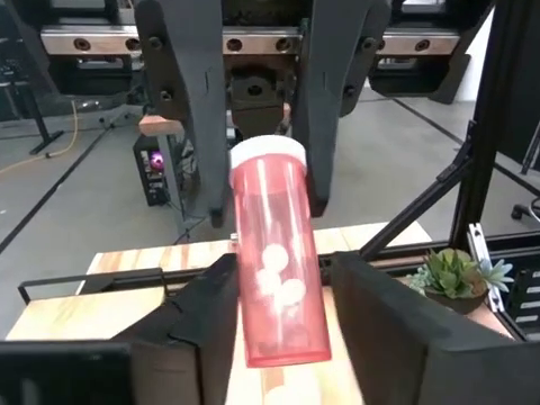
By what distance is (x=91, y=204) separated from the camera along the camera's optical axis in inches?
116.68

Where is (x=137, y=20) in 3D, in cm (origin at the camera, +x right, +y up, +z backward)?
(-4.6, 6.3, -12.3)

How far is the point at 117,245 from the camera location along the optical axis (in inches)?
94.94

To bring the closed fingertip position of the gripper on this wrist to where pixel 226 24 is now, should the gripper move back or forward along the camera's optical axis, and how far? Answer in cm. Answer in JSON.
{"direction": "forward", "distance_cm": 3.5}

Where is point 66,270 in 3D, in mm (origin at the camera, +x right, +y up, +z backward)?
(-1283, -430, -2217)

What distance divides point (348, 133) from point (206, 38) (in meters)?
4.083

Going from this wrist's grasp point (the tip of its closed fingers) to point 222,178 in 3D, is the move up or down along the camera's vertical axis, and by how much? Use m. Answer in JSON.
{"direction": "up", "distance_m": 0.028}

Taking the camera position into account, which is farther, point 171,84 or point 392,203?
point 392,203

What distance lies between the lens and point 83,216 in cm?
280.7

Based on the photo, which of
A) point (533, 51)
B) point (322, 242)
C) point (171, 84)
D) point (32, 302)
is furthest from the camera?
point (533, 51)

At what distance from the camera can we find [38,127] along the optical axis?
4333mm

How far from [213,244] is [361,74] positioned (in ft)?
2.440

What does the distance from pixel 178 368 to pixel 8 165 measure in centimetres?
475.2

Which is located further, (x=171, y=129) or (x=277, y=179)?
(x=171, y=129)

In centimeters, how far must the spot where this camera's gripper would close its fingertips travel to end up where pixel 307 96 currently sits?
5.8

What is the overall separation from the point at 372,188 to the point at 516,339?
93.62 inches

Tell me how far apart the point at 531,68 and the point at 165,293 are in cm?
297.0

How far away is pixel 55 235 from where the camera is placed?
8.505ft

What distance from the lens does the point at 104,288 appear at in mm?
722

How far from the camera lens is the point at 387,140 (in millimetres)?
3777

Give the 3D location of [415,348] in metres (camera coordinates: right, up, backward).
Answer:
(0.024, -0.025, -0.062)

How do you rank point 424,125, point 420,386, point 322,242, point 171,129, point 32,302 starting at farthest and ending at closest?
point 424,125
point 171,129
point 322,242
point 32,302
point 420,386

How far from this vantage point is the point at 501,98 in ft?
1.816

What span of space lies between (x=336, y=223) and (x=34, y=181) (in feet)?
9.647

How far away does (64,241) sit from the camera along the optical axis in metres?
2.524

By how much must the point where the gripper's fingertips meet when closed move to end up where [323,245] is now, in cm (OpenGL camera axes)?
(11.3, -7.6, -70.9)
